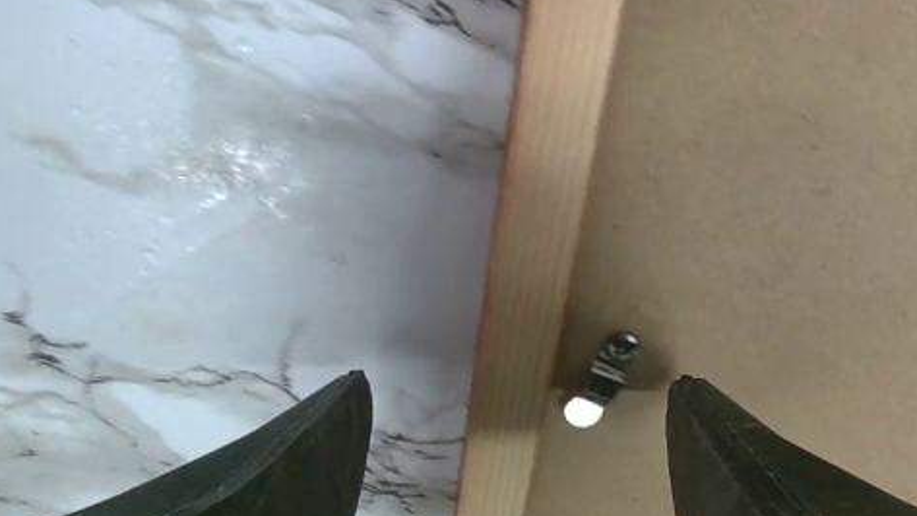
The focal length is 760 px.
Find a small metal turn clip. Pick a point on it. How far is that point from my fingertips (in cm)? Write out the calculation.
Where the fingertips would meet: at (523, 398), depth ≈ 14.9 cm
Small metal turn clip: at (609, 371), depth ≈ 15.7 cm
Ahead = object depth - fingertip depth = 15.7 - 14.9 = 0.8 cm
Right of the fingertips ≈ 1.7 cm
Down from the fingertips ≈ -0.4 cm
Straight-line distance = sqrt(ahead^2 + right^2 + down^2) = sqrt(0.8^2 + 1.7^2 + (-0.4)^2) = 1.9 cm
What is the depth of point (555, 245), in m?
0.140
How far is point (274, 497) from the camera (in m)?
0.097
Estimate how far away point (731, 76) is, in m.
0.133
